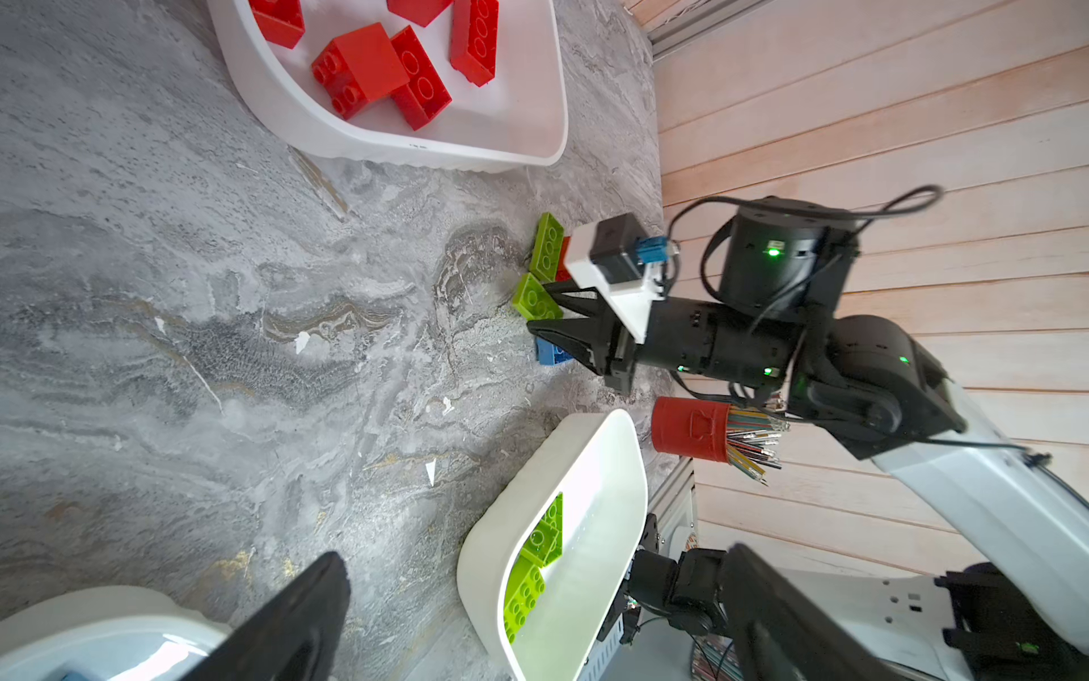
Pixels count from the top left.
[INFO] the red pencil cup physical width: 0.113 meters.
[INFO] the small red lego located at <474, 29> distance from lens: 0.305 meters.
